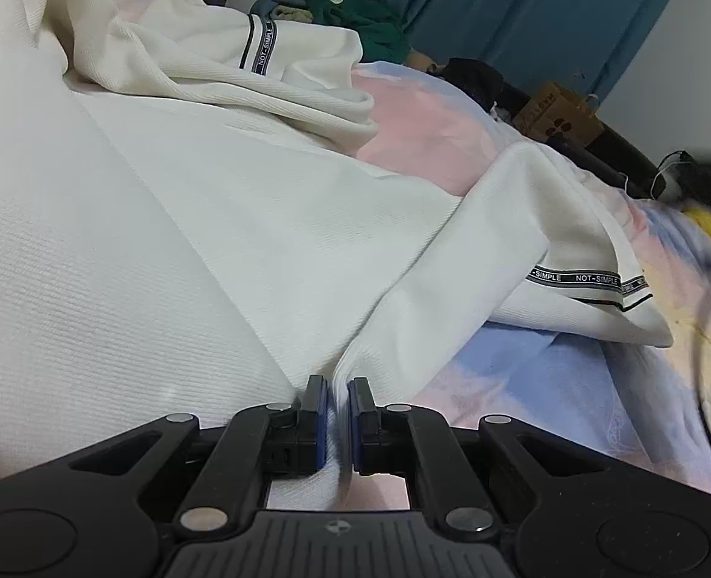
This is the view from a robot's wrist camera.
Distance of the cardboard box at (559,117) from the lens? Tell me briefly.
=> I'd estimate 1.73 meters.
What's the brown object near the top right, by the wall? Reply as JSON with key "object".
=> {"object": "cardboard box"}
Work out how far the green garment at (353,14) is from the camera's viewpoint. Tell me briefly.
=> The camera is 1.26 meters from the green garment at (353,14).
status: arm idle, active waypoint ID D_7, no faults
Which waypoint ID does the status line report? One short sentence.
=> The active waypoint ID is D_7.
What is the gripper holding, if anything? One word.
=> Garment
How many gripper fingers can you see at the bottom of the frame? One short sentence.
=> There are two gripper fingers.
